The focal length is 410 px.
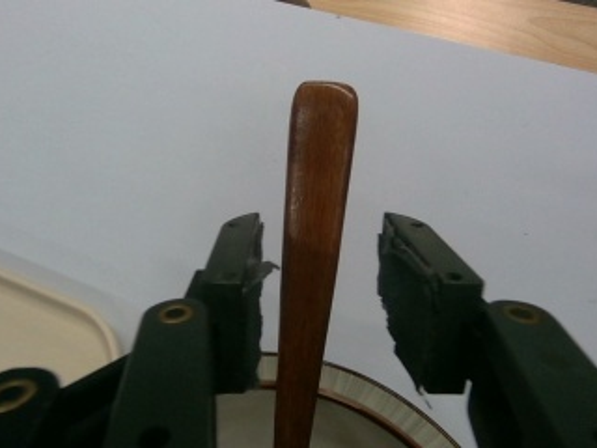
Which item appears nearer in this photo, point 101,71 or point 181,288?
point 181,288

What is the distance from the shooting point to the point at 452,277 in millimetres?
76

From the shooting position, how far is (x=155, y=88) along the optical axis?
25.1 cm

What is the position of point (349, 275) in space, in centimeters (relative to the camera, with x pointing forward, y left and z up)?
(19.7, -2.5, -2.5)

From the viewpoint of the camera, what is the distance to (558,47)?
293 millimetres

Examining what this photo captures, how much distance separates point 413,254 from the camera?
0.085 meters

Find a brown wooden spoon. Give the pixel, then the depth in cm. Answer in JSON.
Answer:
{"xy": [316, 232], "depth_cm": 8.0}

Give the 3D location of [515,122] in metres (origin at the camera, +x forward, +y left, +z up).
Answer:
(0.238, -0.126, 0.059)

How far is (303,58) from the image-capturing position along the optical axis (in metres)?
0.262

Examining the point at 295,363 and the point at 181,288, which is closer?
the point at 295,363

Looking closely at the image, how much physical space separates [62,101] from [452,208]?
23.9cm

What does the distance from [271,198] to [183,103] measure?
8.7 cm

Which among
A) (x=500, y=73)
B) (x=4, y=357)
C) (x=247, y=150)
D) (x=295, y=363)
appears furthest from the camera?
(x=500, y=73)

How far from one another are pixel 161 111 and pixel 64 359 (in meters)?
0.146

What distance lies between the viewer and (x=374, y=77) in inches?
10.01

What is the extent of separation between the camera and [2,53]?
26.6cm

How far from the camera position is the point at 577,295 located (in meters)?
0.193

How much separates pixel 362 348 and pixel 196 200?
0.112 metres
